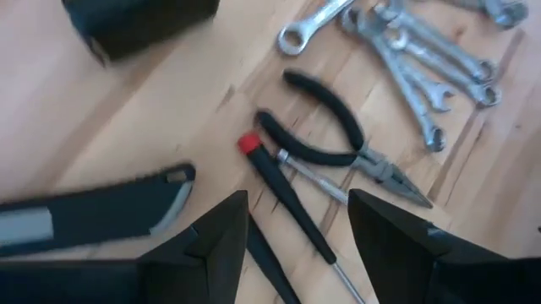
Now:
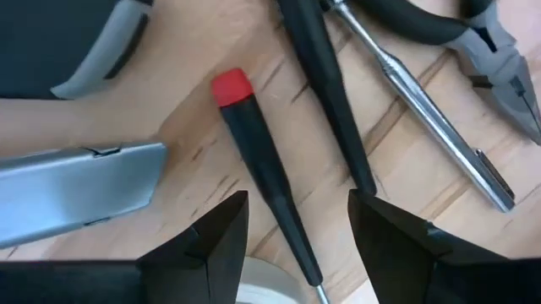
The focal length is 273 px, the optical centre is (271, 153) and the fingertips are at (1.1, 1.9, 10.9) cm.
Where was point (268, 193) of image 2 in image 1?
[266, 270]
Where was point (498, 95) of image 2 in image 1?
[388, 185]
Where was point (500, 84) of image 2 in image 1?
[386, 179]
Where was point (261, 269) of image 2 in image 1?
out of view
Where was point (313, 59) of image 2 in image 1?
[277, 186]
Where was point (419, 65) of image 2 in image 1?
[339, 178]
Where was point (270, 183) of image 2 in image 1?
[267, 262]
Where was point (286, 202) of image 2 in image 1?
[280, 275]
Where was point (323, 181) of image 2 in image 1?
[301, 259]
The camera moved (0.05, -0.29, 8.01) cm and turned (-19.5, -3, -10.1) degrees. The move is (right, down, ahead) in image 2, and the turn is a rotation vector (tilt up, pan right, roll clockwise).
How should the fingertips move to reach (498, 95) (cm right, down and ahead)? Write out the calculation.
Same point in image 1: (388, 185)
Lens distortion: small
Corrected for the turn = (388, 185) rotated by (19.5, 3, 10.1) degrees = (407, 113)
Disparity in x = 407 − 498 = -91 px
Pixels from centre = 407 − 271 = 136 px
Depth = (focal length × move right − pixels from centre × move ahead) / disparity = (273 × 0.05 − 136 × 8.01) / (-91) = (13.65 − 1089.36) / (-91) = -1075.71 / (-91) = 11.8 cm
Right of the camera = (x − centre x) × depth / focal length = (498 − 271) × 11.8 / 273 = 9.8 cm
Down from the camera = (y − centre y) × depth / focal length = (95 − 153) × 11.8 / 273 = -2.5 cm
From the fingertips = (right, down, depth) − fingertips = (9.8, -2.5, 11.8) − (1.1, 1.9, 10.9) = (8.7, -4.4, 0.9) cm
Between the fingers? no
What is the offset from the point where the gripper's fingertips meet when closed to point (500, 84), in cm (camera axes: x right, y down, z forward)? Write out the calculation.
Same point in image 1: (386, 179)
Lens distortion: small
Corrected for the turn = (386, 179) rotated by (19.5, 3, 10.1) degrees = (407, 107)
Disparity in x = 407 − 500 = -93 px
Pixels from centre = 407 − 271 = 136 px
Depth = (focal length × move right − pixels from centre × move ahead) / disparity = (273 × 0.05 − 136 × 8.01) / (-93) = (13.65 − 1089.36) / (-93) = -1075.71 / (-93) = 11.6 cm
Right of the camera ≈ 9.9 cm
Down from the camera ≈ -3.0 cm
From the fingertips = (right, down, depth) − fingertips = (9.9, -3.0, 11.6) − (1.1, 1.9, 10.9) = (8.8, -4.9, 0.7) cm
Between the fingers? no
